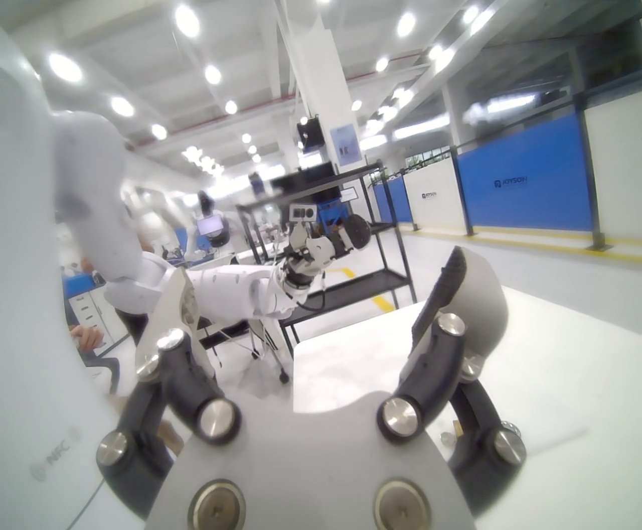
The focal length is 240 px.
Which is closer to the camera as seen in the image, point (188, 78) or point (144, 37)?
point (144, 37)

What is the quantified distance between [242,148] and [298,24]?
3.548 meters

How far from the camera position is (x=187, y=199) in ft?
21.232

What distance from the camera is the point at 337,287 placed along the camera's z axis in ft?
5.269

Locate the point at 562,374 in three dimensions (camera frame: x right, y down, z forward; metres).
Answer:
(0.369, 0.181, 0.334)

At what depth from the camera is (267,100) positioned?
5.578 m

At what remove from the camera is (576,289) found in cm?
141.8

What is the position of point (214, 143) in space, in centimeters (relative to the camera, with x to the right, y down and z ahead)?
(-273.4, -294.1, 630.8)

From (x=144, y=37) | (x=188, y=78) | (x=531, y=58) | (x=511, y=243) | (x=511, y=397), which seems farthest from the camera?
(x=531, y=58)

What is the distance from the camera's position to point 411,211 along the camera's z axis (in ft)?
13.437

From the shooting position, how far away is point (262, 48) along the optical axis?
4.159m

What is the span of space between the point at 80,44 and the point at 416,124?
7102 mm

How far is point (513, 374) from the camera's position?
0.369 m

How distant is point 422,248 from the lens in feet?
10.492

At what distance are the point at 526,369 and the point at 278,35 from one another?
17.995 feet

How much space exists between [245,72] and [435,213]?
4.460 metres

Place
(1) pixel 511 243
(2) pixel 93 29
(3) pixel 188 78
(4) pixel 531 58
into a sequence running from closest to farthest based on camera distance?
(1) pixel 511 243, (2) pixel 93 29, (3) pixel 188 78, (4) pixel 531 58

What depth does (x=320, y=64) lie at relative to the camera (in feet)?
11.336

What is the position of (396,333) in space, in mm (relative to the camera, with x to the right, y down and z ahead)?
(193, 192, 588)

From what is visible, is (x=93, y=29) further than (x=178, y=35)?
No

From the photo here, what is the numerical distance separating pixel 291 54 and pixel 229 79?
169.1 cm

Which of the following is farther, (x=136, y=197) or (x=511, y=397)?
(x=136, y=197)

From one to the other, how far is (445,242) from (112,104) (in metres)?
6.135
